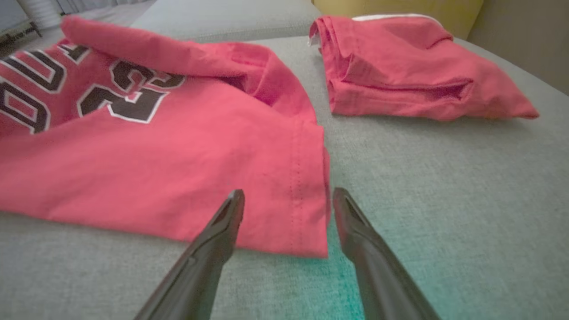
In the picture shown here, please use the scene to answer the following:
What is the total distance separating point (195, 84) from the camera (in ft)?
0.627

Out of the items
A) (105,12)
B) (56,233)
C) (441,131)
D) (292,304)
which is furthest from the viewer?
(105,12)

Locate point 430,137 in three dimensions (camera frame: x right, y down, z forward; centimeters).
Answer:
(10.8, -3.0, 16.1)

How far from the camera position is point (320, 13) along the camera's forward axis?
57.4cm

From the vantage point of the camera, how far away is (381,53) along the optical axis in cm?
16.5

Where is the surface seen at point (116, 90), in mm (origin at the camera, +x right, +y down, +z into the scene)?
(-152, -79, 193)

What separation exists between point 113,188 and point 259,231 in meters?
0.094

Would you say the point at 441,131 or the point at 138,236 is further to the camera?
the point at 441,131

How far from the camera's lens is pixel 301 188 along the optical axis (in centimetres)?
11.9

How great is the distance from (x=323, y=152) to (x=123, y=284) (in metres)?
0.126

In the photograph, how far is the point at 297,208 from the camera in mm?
116

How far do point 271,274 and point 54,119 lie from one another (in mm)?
214

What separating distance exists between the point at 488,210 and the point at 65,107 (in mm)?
317

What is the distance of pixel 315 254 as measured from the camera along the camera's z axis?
0.108 metres

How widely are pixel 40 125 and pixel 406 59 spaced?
0.287 metres

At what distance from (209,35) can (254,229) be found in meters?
0.550

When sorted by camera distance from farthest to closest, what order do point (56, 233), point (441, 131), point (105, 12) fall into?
point (105, 12)
point (441, 131)
point (56, 233)

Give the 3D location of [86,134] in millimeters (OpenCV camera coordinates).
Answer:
(-152, -33, 163)

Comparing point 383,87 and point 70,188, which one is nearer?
point 70,188

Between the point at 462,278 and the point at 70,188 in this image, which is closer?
the point at 462,278

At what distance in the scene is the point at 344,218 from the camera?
3.46 inches

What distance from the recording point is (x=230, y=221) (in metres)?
0.088

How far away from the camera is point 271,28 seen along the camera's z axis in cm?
51.2
